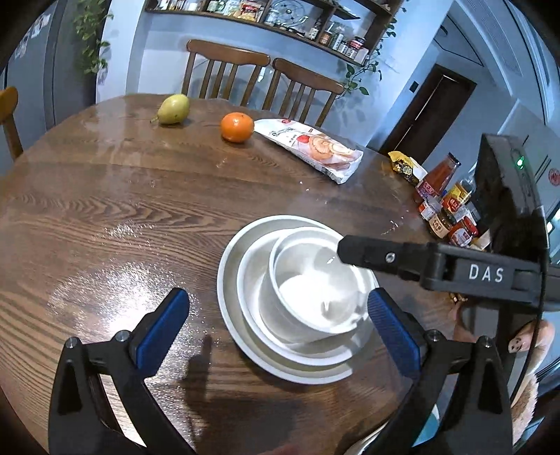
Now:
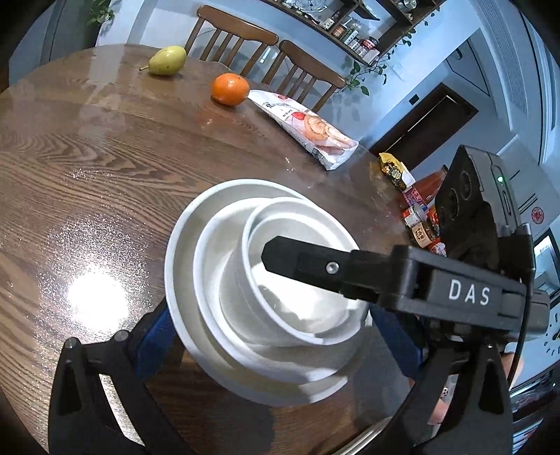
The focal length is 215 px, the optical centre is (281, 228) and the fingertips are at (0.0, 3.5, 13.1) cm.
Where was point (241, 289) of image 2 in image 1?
[274, 303]
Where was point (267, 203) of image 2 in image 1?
[287, 234]
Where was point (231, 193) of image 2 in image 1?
[256, 232]
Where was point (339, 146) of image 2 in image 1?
[344, 160]
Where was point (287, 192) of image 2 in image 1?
[304, 221]
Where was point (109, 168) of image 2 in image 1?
[149, 220]
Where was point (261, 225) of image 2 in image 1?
[283, 251]
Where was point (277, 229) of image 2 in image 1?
[298, 252]
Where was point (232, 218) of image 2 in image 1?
[261, 248]
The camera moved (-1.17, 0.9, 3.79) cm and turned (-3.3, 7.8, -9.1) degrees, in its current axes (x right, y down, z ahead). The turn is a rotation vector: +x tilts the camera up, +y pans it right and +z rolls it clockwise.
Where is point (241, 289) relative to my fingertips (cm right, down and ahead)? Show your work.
Match in image 1: (274, 303)
Lens distortion: small
Corrected for the turn = (274, 303) rotated by (3.3, -7.8, 9.1) degrees = (234, 286)
Disparity in x = 234 - 241 = -7 px, too small to triangulate
Estimated depth ≈ 8.9 cm
Right of the camera = (x - centre x) · depth / focal length = (241 - 281) · 8.9 / 215 = -1.7 cm
Down from the camera = (y - centre y) · depth / focal length = (289 - 228) · 8.9 / 215 = 2.5 cm
Offset = (right, down, depth) - fingertips = (-1.7, 2.5, 8.9) - (0.0, 3.5, 13.1) = (-1.7, -1.0, -4.2) cm
Would the fingertips close on that exact spot? no
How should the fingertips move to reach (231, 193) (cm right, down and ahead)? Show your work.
Match in image 1: (256, 232)
Lens distortion: small
Corrected for the turn = (256, 232) rotated by (3.3, -7.8, 9.1) degrees = (226, 213)
Disparity in y = 213 - 193 = 20 px
Pixels from centre = 213 - 228 = -15 px
Depth = (focal length · move down - pixels from centre · move ahead) / disparity = (215 · 0.9 - (-15) · 3.79) / 20 = (193.5 - (-56.85)) / 20 = 250.35 / 20 = 12.5 cm
Right of the camera = (x - centre x) · depth / focal length = (231 - 281) · 12.5 / 215 = -2.9 cm
Down from the camera = (y - centre y) · depth / focal length = (193 - 228) · 12.5 / 215 = -2.0 cm
Offset = (right, down, depth) - fingertips = (-2.9, -2.0, 12.5) - (0.0, 3.5, 13.1) = (-2.9, -5.5, -0.6) cm
Would the fingertips close on that exact spot? no
